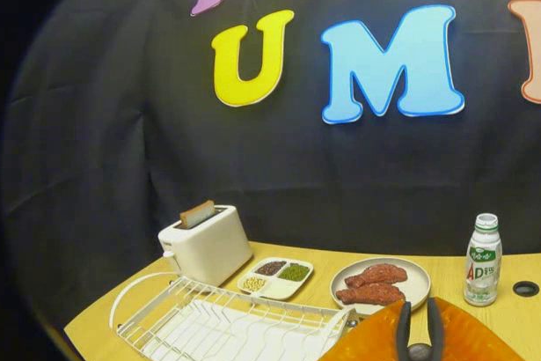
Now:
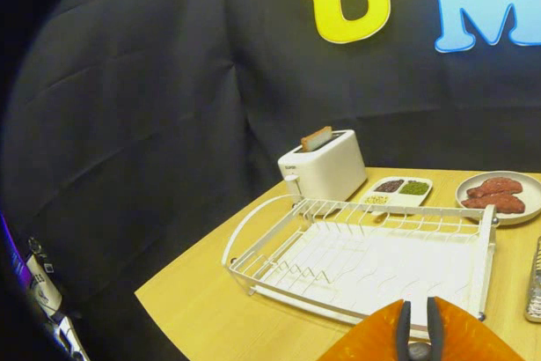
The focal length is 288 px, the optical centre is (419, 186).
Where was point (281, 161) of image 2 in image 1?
[160, 235]
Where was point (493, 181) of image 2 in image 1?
[375, 269]
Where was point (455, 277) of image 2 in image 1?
out of view
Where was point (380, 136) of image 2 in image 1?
[266, 213]
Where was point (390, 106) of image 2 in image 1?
[274, 178]
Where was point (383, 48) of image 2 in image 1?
[273, 115]
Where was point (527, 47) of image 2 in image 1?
[416, 117]
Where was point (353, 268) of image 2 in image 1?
[220, 357]
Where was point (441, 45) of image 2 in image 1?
[328, 115]
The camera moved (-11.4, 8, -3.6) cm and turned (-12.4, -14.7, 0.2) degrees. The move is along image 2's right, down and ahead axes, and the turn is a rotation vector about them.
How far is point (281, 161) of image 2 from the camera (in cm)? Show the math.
In image 1: (160, 235)
Lens distortion: too large to triangulate
Estimated depth ≈ 58.8 cm
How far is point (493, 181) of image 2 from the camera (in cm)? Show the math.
In image 1: (375, 269)
Lens distortion: too large to triangulate
Estimated depth ≈ 65.0 cm
